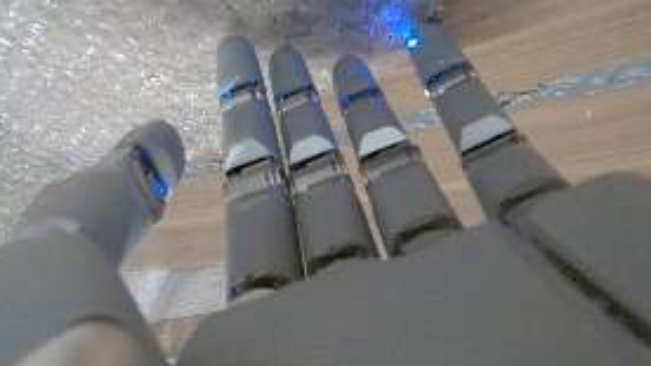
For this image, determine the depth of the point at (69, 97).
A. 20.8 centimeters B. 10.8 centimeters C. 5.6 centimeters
A. 20.8 centimeters
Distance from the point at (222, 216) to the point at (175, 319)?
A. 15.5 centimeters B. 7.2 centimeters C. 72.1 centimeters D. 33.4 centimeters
D. 33.4 centimeters
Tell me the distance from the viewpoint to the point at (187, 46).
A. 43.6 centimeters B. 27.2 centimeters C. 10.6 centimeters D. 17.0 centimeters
D. 17.0 centimeters
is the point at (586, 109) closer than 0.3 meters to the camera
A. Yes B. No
A. Yes
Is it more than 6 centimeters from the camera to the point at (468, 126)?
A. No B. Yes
B. Yes
